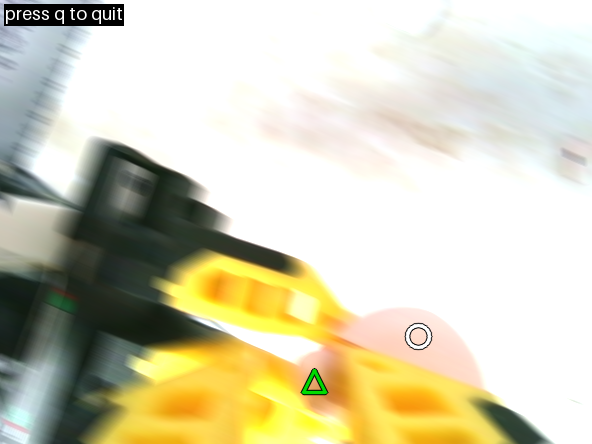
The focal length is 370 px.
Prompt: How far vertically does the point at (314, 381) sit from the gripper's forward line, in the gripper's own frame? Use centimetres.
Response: Down by 0.4cm.

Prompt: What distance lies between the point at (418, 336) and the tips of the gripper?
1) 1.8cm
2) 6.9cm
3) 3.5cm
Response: 3

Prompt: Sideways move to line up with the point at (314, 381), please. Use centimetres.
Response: Right by 0.4cm.

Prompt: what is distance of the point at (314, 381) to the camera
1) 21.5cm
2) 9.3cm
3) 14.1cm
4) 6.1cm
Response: 2

